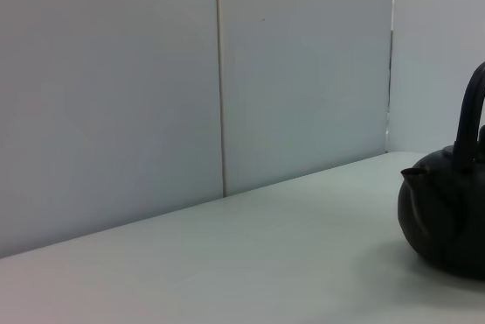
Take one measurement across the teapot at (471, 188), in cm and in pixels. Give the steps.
True size ~ 14.2 cm
Edge pixels: (471, 78), (471, 278)
Size in the image = 278 - 78 = 200 px
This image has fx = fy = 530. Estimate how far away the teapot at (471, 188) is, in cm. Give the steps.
Depth = focal length * true size / size in the image = 530 * 14.2 / 200 = 37.6 cm
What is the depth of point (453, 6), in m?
0.838
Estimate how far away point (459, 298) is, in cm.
36.6
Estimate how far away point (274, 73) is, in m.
0.696
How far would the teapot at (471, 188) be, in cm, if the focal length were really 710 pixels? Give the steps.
Depth = focal length * true size / size in the image = 710 * 14.2 / 200 = 50.4 cm
